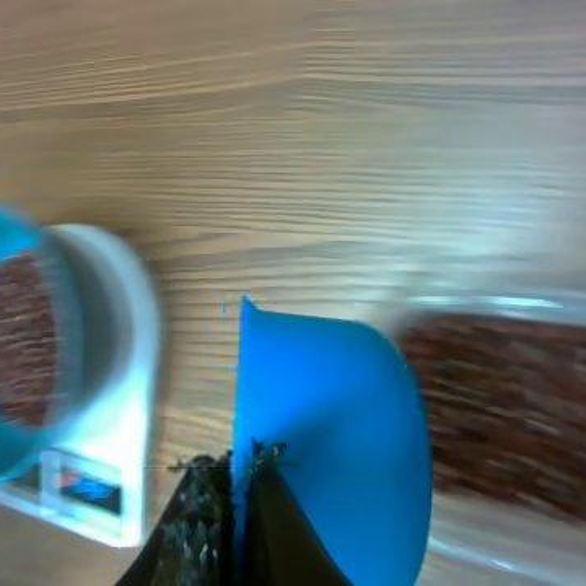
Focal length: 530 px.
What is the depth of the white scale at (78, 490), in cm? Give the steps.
Physical size ~ 21.4 cm
Edge pixels: (58, 525), (130, 249)
Size in pixels = sqrt((130 - 58)**2 + (525 - 249)**2) = 285 px
Depth = focal length * physical size / size in pixels = 530 * 21.4 / 285 = 39.8 cm
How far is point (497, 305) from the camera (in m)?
0.29
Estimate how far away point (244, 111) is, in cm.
35.2
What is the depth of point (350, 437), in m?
0.10
